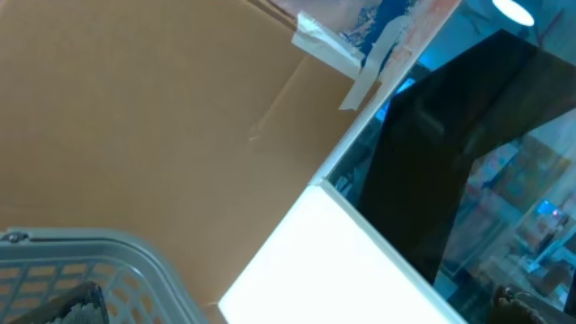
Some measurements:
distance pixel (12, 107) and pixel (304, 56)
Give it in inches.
Approx. 15.3 in.
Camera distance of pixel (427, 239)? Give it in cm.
Approx. 74.1 cm.
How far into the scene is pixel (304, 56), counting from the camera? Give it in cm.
Approx. 64.8 cm.
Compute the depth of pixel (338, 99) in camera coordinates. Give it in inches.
Approx. 30.1 in.
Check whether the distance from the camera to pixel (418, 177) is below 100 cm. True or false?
True.
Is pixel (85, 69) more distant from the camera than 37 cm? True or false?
True.
